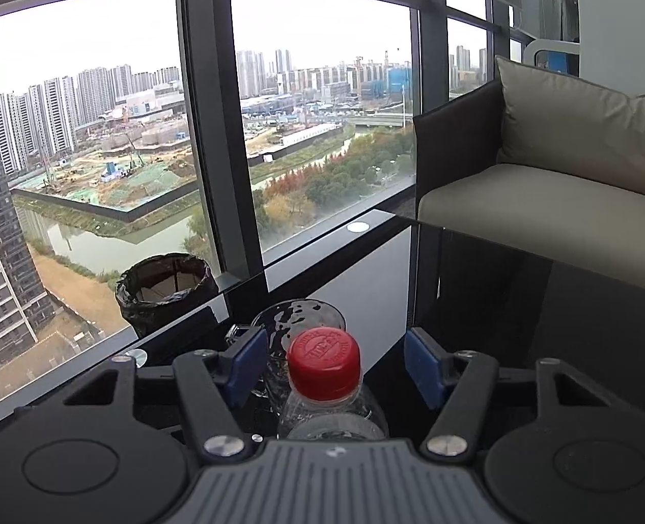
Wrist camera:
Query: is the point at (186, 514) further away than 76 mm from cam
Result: No.
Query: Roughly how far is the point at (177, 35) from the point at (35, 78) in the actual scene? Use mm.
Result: Roughly 482 mm.
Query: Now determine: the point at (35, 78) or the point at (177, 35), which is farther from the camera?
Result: The point at (177, 35), it's more distant.
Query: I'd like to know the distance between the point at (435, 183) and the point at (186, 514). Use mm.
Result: The distance is about 1095 mm.
